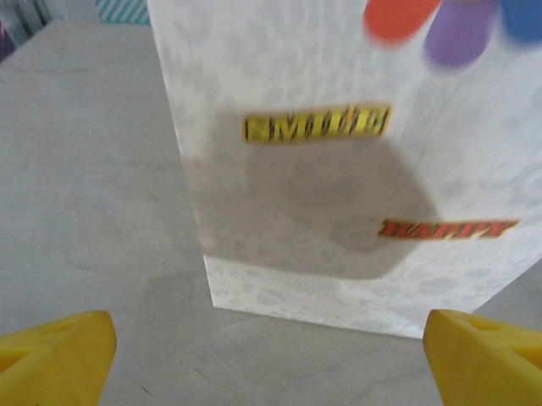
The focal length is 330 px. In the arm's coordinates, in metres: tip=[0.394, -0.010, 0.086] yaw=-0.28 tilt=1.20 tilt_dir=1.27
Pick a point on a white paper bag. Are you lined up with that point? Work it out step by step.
White paper bag: at (339, 168)
Going straight down, the gripper lands at: (261, 392)
Error right in the image ≈ 0.016 m
Error up in the image ≈ 0.025 m
Image right, in the arm's axes = (cos(yaw), sin(yaw)) = (cos(-0.28), sin(-0.28)) = (0.961, -0.276)
Image up, in the arm's axes = (-sin(yaw), cos(yaw)) = (0.276, 0.961)
Move = error right · image right + error up · image up = 0.016 · (0.961, -0.276) + 0.025 · (0.276, 0.961) = (0.022, 0.020) m
New position = tip + move = (0.394, -0.010) + (0.022, 0.020) = (0.416, 0.010) m
Length of the move = √(0.022² + 0.020²) = 0.030 m
Lined up (within 0.02 m)? 0.030 ≥ 0.02, so no
